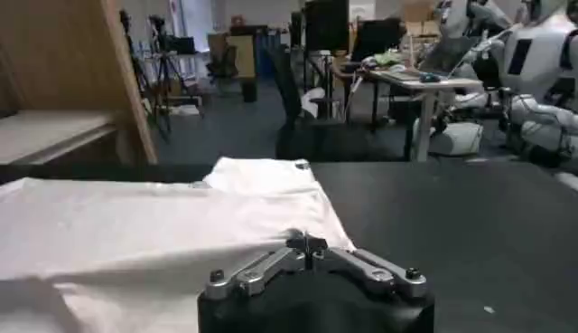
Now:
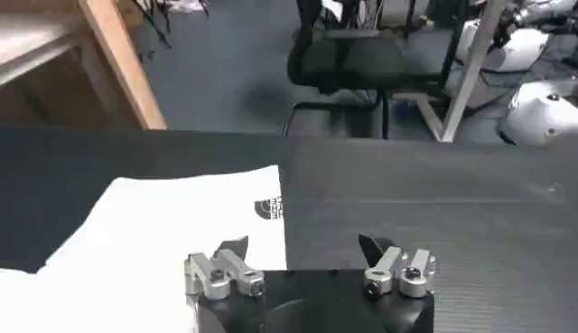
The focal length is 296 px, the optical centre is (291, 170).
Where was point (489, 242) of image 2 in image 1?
[396, 197]
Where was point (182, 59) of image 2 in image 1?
[180, 152]
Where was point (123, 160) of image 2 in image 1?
[181, 177]
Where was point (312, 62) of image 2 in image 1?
[295, 146]
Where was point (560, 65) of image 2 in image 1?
[499, 150]
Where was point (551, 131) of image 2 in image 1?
hidden
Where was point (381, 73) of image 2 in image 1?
[351, 153]
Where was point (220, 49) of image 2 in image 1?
[214, 143]
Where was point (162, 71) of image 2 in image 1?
[161, 161]
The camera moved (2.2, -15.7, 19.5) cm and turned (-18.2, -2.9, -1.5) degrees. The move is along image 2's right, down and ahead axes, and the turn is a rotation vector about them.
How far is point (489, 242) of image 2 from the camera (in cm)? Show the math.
In image 1: (396, 197)
Lens distortion: small
With the camera's turn undone = (396, 197) rotated by (18.2, 2.9, 1.5) degrees = (416, 104)
Parallax in y = 104 - 242 = -138 px
Pixels from centre = 104 - 170 = -66 px
Depth = (focal length × move down - pixels from centre × move ahead) / parallax = (296 × (-15.7) - (-66) × 19.5) / (-138) = (-4647.2 - (-1287)) / (-138) = -3360.2 / (-138) = 24.3 cm
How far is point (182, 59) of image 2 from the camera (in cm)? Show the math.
In image 1: (180, 152)
Lens distortion: small
With the camera's turn undone = (180, 152) rotated by (18.2, 2.9, 1.5) degrees = (191, 51)
Parallax in x = 191 - 182 = 9 px, too small to triangulate
Estimated depth ≈ 281.1 cm
